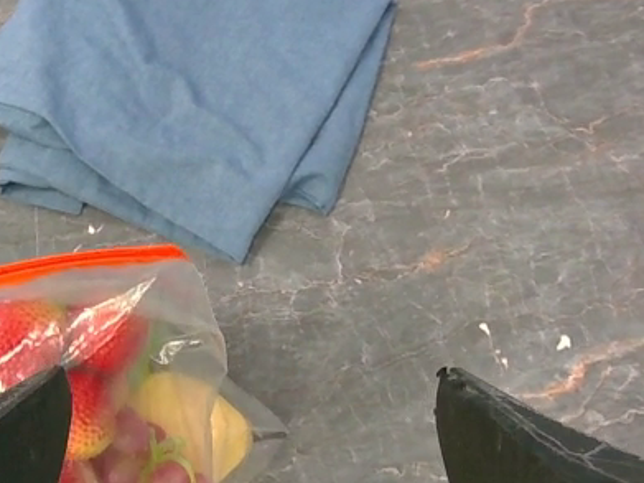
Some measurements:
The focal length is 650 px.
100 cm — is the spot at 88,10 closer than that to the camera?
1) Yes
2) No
1)
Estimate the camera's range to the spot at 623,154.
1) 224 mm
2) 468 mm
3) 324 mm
2)
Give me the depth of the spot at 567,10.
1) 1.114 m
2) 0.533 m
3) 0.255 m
2)
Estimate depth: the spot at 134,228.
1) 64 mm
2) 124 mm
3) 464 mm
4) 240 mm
3)
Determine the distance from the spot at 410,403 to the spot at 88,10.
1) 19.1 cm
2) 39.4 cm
2)
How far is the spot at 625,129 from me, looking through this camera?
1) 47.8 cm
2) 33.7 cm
1)
